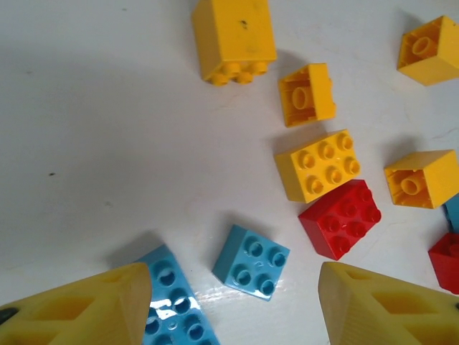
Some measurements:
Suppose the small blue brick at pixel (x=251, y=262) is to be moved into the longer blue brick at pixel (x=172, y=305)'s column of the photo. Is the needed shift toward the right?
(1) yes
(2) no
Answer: (2)
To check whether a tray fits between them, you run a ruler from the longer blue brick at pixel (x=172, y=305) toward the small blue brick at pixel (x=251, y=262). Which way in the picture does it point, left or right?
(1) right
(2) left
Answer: (1)
